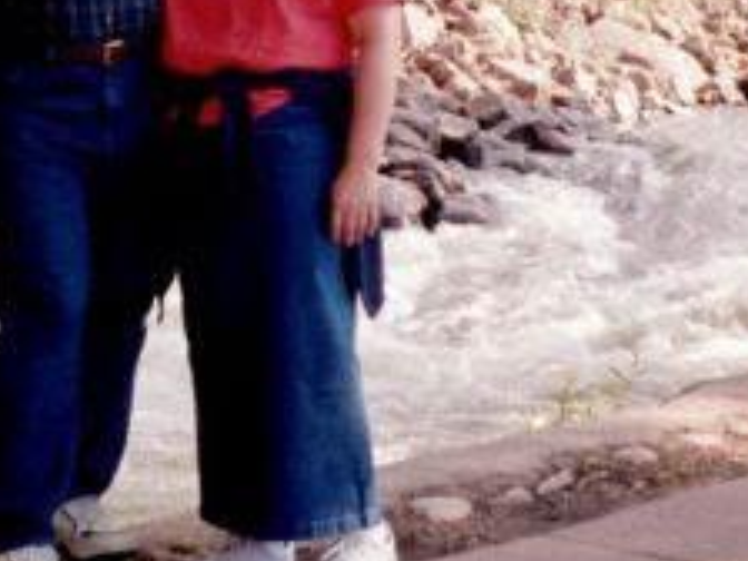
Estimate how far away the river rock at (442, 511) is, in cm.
468.4
